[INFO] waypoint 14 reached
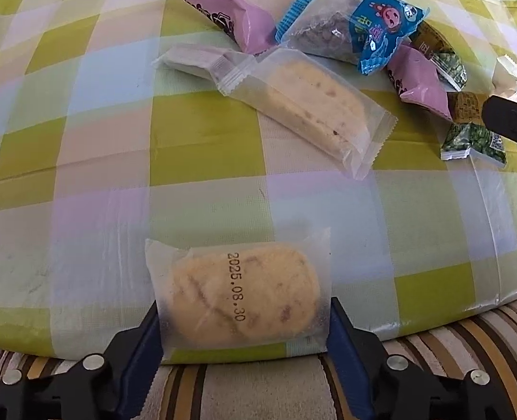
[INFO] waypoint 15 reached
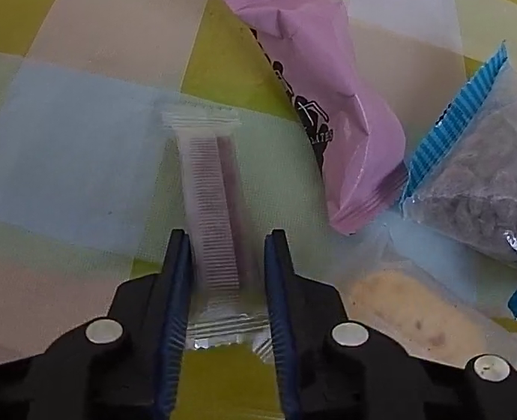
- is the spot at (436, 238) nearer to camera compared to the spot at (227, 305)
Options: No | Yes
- No
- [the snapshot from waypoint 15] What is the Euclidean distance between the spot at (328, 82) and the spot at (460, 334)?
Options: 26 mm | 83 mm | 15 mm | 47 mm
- 83 mm
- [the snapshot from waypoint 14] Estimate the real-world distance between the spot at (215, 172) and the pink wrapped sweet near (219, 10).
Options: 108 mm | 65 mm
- 108 mm
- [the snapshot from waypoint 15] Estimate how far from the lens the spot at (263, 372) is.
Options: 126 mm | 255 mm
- 126 mm
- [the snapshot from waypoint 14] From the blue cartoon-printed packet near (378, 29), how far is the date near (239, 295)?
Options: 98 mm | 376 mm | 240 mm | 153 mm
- 153 mm
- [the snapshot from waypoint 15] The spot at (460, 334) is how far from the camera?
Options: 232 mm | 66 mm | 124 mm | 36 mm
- 124 mm
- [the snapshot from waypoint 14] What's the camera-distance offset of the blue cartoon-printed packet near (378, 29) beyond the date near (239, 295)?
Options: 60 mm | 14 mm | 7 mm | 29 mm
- 29 mm
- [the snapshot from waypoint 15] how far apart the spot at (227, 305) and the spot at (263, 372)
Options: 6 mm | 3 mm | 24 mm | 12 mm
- 24 mm
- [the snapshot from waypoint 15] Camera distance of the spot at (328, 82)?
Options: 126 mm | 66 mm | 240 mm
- 126 mm
